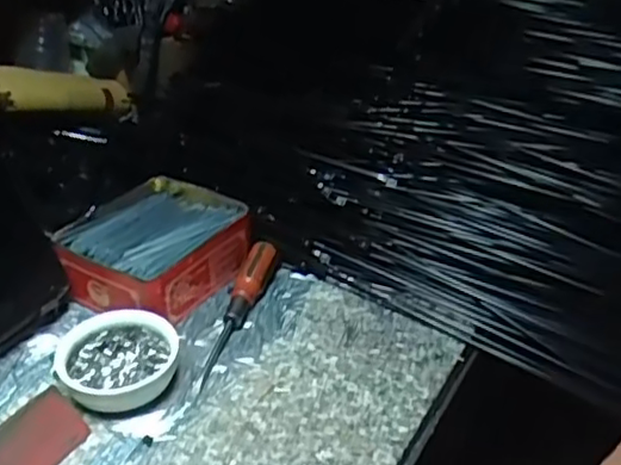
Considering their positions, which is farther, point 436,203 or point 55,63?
point 55,63

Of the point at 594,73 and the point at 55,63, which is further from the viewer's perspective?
the point at 55,63

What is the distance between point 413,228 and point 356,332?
0.107 meters

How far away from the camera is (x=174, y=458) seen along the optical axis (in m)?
0.405

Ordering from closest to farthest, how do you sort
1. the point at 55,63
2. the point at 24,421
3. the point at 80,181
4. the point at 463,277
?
the point at 24,421, the point at 463,277, the point at 80,181, the point at 55,63

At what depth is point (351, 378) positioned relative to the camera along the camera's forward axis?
46.4cm

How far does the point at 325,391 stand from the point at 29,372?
0.192 m

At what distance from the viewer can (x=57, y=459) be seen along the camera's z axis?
0.403m

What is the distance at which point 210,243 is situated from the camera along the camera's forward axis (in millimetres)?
519

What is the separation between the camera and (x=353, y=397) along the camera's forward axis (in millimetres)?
447

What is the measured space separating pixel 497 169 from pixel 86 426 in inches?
14.07

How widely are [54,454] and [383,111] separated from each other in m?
0.377

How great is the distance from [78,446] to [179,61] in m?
0.468

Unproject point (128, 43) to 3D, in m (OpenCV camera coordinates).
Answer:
(-0.197, -0.204, 0.768)

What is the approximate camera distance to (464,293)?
0.524 m

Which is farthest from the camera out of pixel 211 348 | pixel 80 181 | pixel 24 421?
pixel 80 181

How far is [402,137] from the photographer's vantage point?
1.982 feet

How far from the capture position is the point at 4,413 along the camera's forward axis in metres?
0.434

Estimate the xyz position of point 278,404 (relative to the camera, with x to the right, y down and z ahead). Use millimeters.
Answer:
(-20, 106, 441)

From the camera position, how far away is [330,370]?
47.0 cm

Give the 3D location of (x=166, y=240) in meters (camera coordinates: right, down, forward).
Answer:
(-0.106, 0.006, 0.524)

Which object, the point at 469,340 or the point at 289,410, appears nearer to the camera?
the point at 289,410
